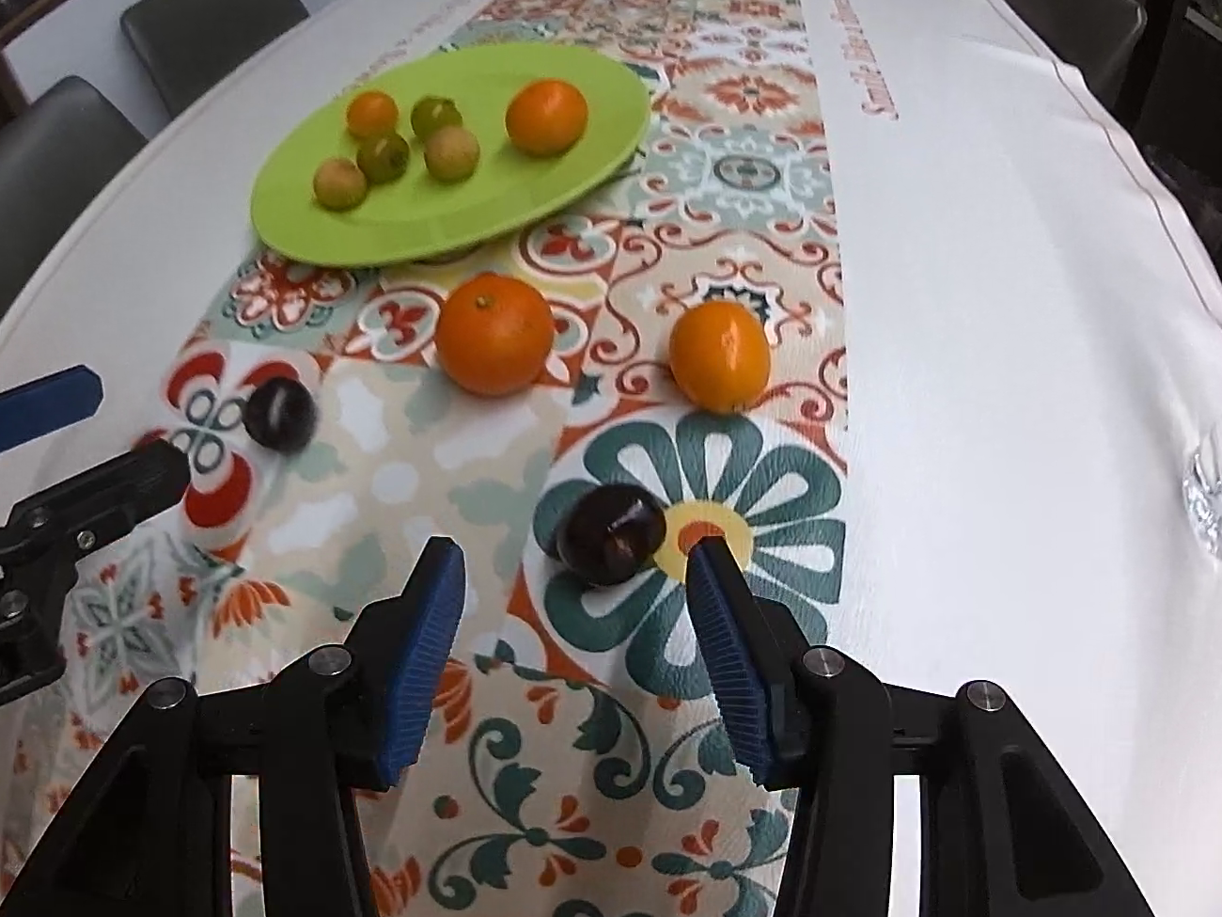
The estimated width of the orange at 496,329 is 1.5 in.
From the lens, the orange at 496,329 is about 7.0 in away.
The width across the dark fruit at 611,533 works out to 1.1 in.
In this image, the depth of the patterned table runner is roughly 4.8 in.
